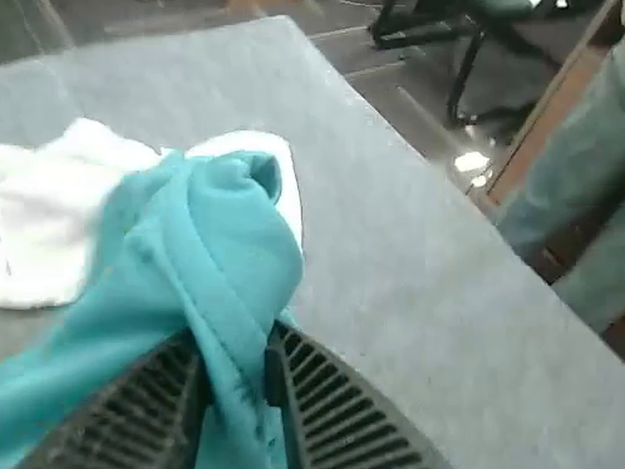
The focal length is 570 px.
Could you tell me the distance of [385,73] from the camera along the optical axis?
206.3 cm

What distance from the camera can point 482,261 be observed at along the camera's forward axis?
0.513 meters

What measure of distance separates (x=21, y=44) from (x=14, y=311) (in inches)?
66.81

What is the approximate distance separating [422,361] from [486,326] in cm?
7.0

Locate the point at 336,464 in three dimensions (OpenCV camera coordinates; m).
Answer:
(0.004, 0.036, 0.089)

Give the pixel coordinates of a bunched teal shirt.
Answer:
(212, 271)

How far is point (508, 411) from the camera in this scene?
427 millimetres

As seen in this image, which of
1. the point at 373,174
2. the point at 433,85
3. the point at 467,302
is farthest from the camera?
the point at 433,85

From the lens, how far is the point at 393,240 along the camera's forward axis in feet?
1.661

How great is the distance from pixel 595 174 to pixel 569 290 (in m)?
0.251

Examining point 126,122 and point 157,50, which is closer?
point 126,122

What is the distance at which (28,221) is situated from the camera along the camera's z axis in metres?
0.437

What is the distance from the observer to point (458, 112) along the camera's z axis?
1978 mm

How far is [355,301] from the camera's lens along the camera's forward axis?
45.7 cm

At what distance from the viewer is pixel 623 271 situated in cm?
106.7

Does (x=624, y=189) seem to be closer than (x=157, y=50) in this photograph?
No

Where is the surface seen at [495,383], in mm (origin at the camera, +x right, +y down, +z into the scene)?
(137, 112, 439)

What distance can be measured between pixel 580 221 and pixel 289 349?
120.7cm

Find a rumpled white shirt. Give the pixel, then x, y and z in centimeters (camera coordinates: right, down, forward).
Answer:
[1,240], at (-23.6, 0.4, 42.2)
